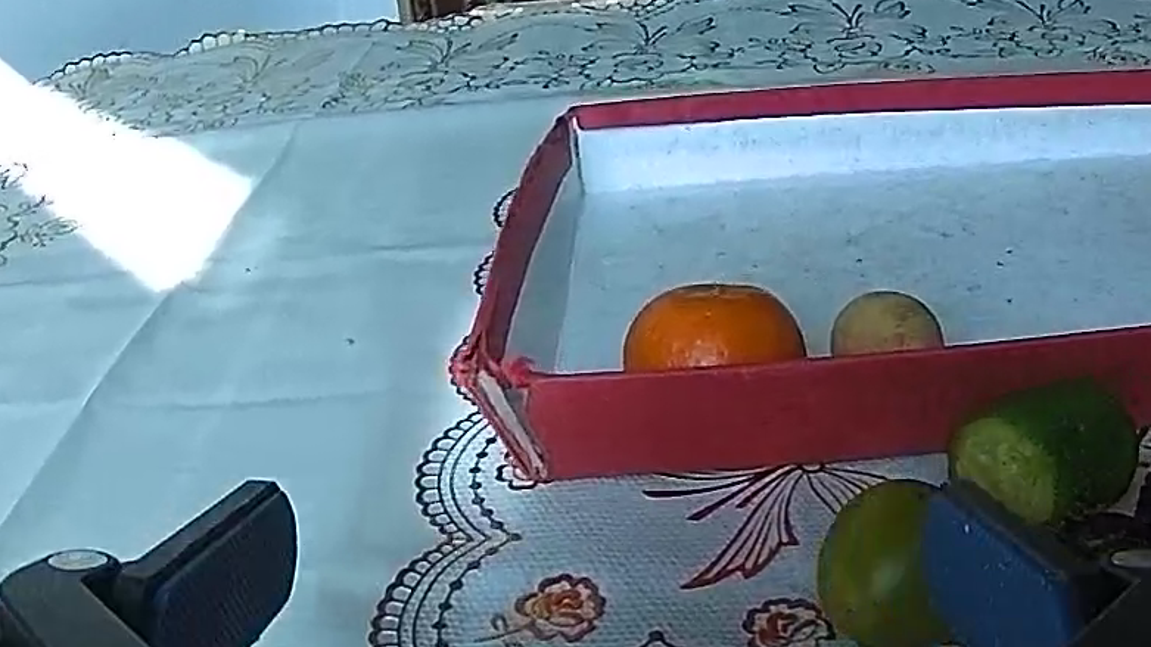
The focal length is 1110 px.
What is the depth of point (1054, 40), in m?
0.576
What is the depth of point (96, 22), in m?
0.851
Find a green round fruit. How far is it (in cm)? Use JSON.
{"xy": [871, 556], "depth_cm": 19.2}
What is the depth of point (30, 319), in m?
0.364
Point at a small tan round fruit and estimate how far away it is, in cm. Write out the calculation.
Location: (896, 317)
Edges: (832, 326), (935, 317)
Size in pixels = √((935 − 832)² + (326 − 317)²) = 103 px
Physical size ≈ 2.6 cm
Distance = focal length × physical size ÷ size in pixels = 1110 × 2.6 ÷ 103 = 28.0 cm
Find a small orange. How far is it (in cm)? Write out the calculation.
Location: (708, 323)
Edges: (628, 329), (793, 320)
Size in pixels = √((793 − 628)² + (329 − 320)²) = 165 px
Physical size ≈ 3.9 cm
Distance = focal length × physical size ÷ size in pixels = 1110 × 3.9 ÷ 165 = 26.2 cm
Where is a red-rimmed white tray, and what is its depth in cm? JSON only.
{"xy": [1117, 230], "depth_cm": 34.6}
